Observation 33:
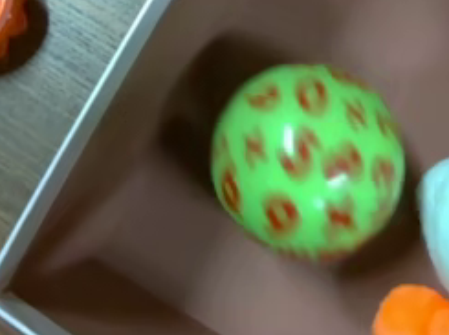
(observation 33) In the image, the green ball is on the right.
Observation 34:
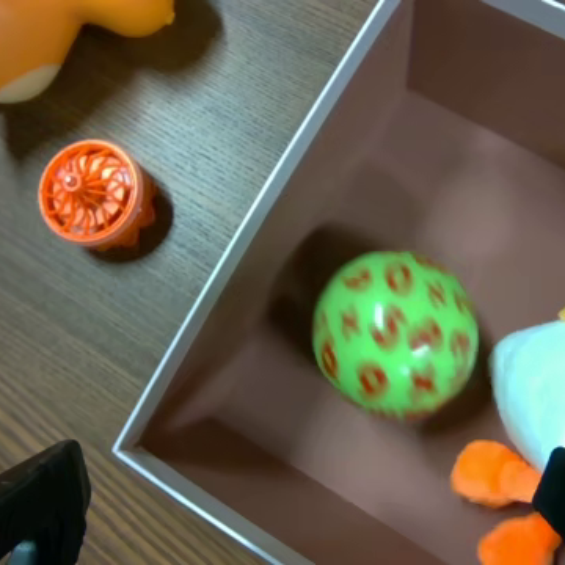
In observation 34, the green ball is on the right.
